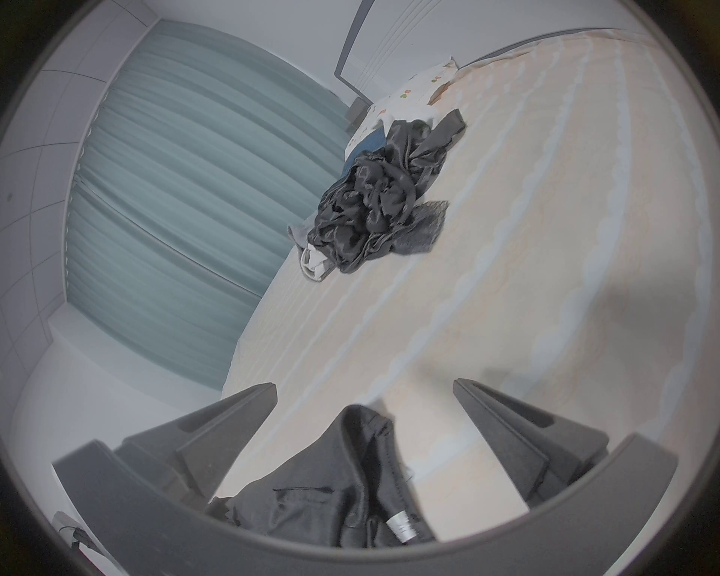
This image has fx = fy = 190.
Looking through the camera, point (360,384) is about 0.179 m away.
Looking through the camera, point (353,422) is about 0.139 m away.
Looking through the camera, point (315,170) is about 1.308 m away.
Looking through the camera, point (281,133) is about 1.107 m away.
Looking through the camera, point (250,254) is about 1.448 m away.
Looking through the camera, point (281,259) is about 1.545 m away.
